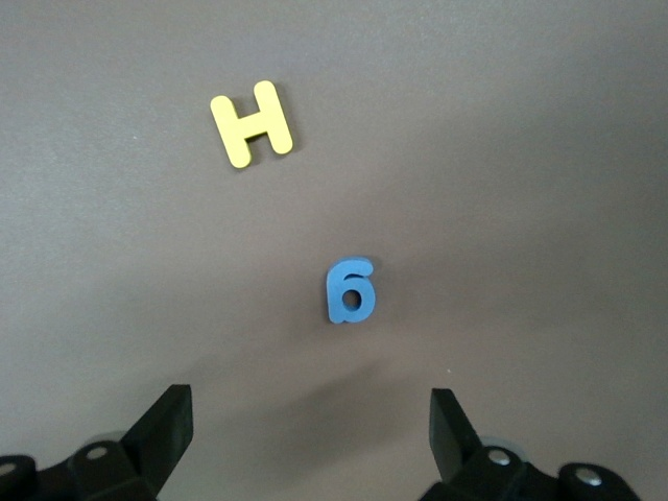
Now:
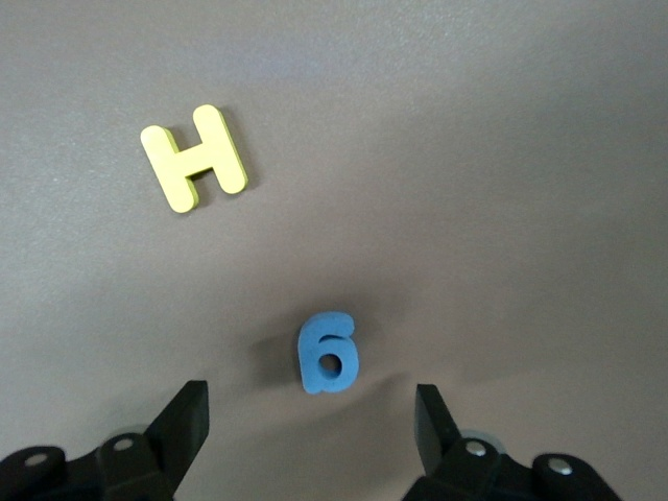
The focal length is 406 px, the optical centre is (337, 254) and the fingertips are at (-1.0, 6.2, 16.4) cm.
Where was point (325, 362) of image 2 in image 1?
[348, 297]
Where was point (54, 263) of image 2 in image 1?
[128, 208]
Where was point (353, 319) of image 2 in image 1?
[372, 264]
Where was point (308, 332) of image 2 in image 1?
[335, 272]
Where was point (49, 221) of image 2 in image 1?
[127, 172]
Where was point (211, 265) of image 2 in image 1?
[258, 214]
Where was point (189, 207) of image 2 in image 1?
[245, 163]
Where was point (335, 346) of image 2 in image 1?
[357, 283]
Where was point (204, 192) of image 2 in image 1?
[256, 153]
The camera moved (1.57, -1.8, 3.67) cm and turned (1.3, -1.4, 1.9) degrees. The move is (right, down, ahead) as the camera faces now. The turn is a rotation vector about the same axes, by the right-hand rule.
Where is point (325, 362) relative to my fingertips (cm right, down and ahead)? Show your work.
Same point in image 1: (348, 297)
Lens distortion: small
With the camera's turn undone = (348, 297) rotated by (-1.3, 1.4, -1.9) degrees = (360, 306)
Disparity in y = 306 - 362 = -56 px
Pixels from centre = 306 - 254 = 52 px
Depth = (focal length · move down - pixels from centre · move ahead) / disparity = (406 · (-1.8) - 52 · 3.67) / (-56) = (-730.8 - 190.84) / (-56) = -921.64 / (-56) = 16.5 cm
Right of the camera = (x - centre x) · depth / focal length = (325 - 337) · 16.5 / 406 = -0.5 cm
Down from the camera = (y - centre y) · depth / focal length = (362 - 254) · 16.5 / 406 = 4.4 cm
From the fingertips = (right, down, depth) - fingertips = (-0.5, 4.4, 16.5) - (-1.0, 6.2, 16.4) = (0.5, -1.8, 0.1) cm
Would the fingertips close on that exact spot? maybe
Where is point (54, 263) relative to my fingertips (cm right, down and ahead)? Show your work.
Same point in image 1: (128, 208)
Lens distortion: small
With the camera's turn undone = (128, 208) rotated by (-1.3, 1.4, -1.9) degrees = (140, 224)
Disparity in x = 140 - 54 = 86 px
Pixels from centre = 140 - 337 = -197 px
Depth = (focal length · move right - pixels from centre · move ahead) / disparity = (406 · 1.57 - (-197) · 3.67) / 86 = (637.42 - (-722.99)) / 86 = 1360.41 / 86 = 15.8 cm
Right of the camera = (x - centre x) · depth / focal length = (54 - 337) · 15.8 / 406 = -11.0 cm
Down from the camera = (y - centre y) · depth / focal length = (263 - 254) · 15.8 / 406 = 0.4 cm
From the fingertips = (right, down, depth) - fingertips = (-11.0, 0.4, 15.8) - (-1.0, 6.2, 16.4) = (-10.0, -5.8, -0.6) cm
Would the fingertips close on that exact spot? no
